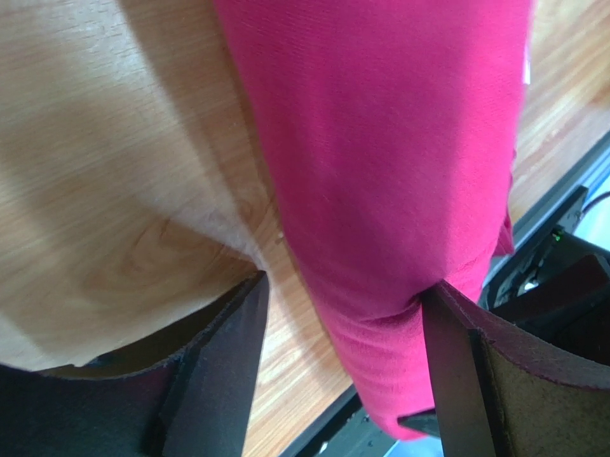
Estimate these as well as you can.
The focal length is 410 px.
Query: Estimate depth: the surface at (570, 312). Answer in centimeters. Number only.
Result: 19.9
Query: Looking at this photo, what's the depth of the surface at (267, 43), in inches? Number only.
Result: 3.7
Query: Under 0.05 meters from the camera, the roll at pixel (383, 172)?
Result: no
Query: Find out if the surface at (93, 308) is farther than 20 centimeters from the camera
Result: no
